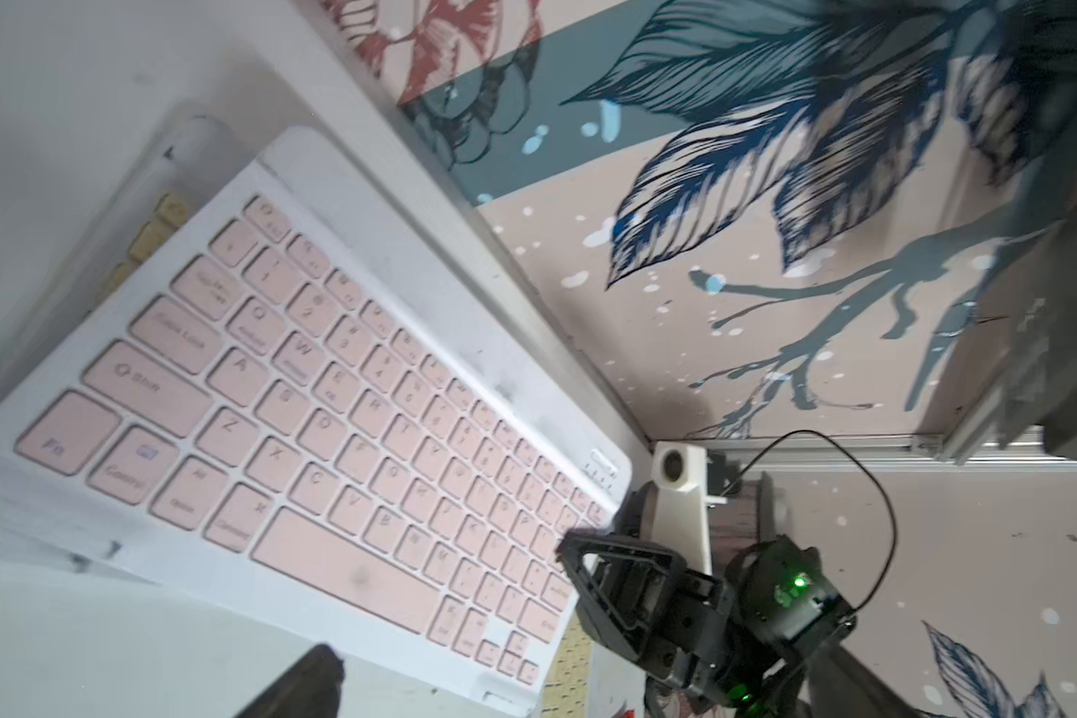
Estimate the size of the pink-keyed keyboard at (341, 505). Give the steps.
Physical size ≈ 23.5 cm
Edges: (116, 293), (536, 689)
Size in the image = sqrt((536 - 116)^2 + (689 - 293)^2) = 577 px
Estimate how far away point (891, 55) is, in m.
0.27
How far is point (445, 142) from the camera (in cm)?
32.9
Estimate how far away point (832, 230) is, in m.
0.39
